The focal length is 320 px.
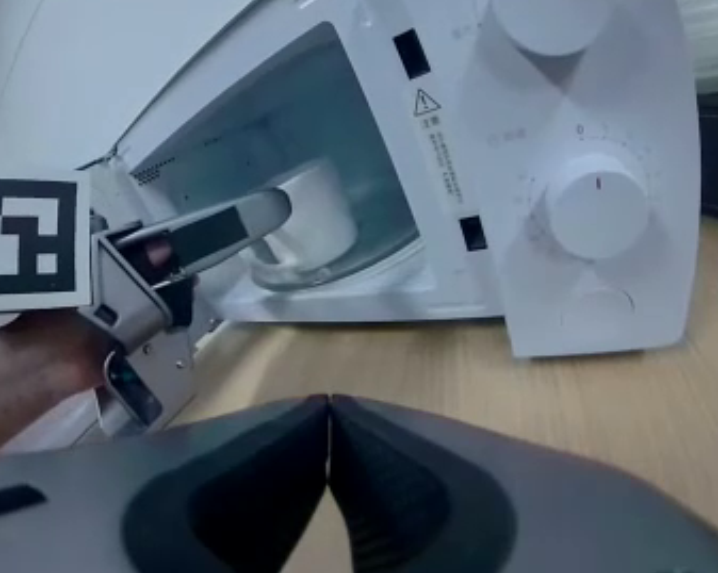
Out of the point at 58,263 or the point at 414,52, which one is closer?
the point at 58,263

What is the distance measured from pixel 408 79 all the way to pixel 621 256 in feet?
0.43

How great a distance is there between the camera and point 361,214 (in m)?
0.42

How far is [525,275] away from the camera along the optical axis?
0.506 feet

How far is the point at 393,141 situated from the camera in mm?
165

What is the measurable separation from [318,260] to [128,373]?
18.6 cm

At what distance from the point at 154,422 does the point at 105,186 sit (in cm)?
25.9

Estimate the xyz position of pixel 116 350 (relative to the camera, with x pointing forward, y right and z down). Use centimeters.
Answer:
(14.6, -12.9, 3.8)

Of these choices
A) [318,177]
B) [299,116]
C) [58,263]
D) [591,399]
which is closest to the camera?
[58,263]

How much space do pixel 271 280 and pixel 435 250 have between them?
19.0cm

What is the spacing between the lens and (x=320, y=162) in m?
0.27

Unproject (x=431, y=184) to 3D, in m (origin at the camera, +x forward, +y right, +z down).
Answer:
(0.173, 0.041, -0.057)

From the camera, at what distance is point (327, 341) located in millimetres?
304

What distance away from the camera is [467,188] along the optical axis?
165 millimetres

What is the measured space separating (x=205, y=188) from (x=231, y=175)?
5.7cm

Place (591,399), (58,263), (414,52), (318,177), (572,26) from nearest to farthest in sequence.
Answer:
(572,26)
(58,263)
(414,52)
(591,399)
(318,177)

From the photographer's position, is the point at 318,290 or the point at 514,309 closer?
the point at 514,309

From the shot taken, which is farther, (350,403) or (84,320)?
(84,320)

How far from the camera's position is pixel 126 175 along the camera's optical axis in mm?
284

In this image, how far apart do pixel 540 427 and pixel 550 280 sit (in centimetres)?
8.3

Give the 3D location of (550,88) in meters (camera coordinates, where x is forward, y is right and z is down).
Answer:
(0.094, 0.071, -0.068)

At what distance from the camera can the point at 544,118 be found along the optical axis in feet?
0.34

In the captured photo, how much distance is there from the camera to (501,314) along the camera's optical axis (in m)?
0.21
